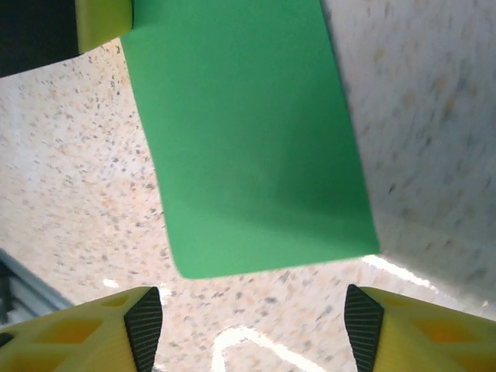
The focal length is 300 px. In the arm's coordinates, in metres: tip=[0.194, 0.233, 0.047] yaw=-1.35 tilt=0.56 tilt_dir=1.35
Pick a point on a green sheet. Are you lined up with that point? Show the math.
Green sheet: pixel (236, 84)
Spot straight below the gripper: (301, 250)
Error right in the image ≈ -0.029 m
Error up in the image ≈ 0.069 m
Image right, in the arm's axes = (cos(yaw), sin(yaw)) = (cos(-1.35), sin(-1.35)) = (0.219, -0.976)
Image up, in the arm's axes = (-sin(yaw), cos(yaw)) = (0.976, 0.219)
Move = error right × image right + error up × image up = -0.029 × (0.219, -0.976) + 0.069 × (0.976, 0.219) = (0.061, 0.043) m
Target = tip + move = (0.194, 0.233) + (0.061, 0.043) = (0.255, 0.276) m
Distance to move = √(0.061² + 0.043²) = 0.075 m
Lined up (within 0.02 m)? 0.075 ≥ 0.02, so no
